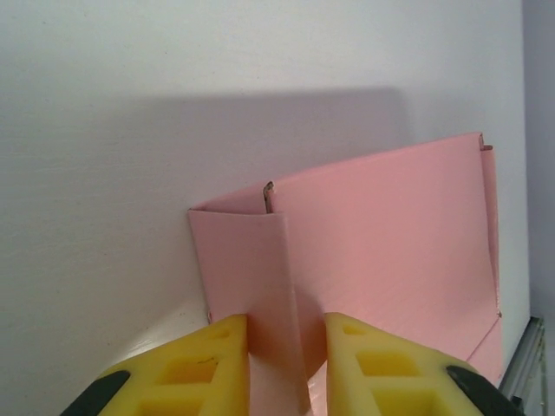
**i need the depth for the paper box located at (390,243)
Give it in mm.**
Looks like 122 mm.

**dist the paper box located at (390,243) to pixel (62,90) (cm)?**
That's roughly 11.0 cm.

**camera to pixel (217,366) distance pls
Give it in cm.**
The depth is 6.7 cm.

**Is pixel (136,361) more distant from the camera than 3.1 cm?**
Yep.

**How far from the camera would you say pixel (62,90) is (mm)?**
About 84 mm from the camera.

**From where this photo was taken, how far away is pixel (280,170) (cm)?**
Approximately 13.8 cm.

